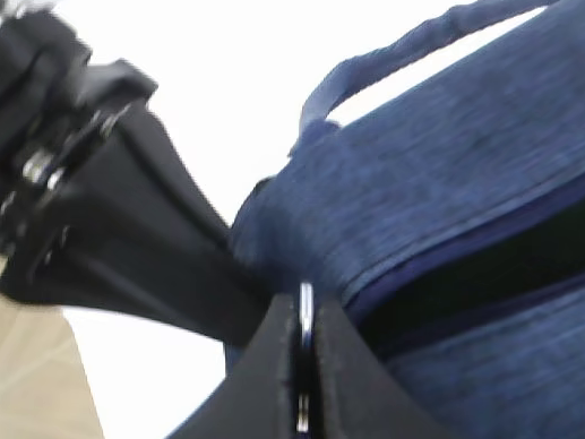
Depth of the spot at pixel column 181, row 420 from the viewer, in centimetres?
~35.4 cm
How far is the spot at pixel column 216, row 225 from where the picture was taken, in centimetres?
~17.8 cm
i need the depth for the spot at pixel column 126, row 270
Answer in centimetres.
~17.2 cm
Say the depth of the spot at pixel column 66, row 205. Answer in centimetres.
~16.1 cm
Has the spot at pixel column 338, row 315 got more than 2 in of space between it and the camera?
Yes
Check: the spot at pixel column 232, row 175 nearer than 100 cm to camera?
Yes
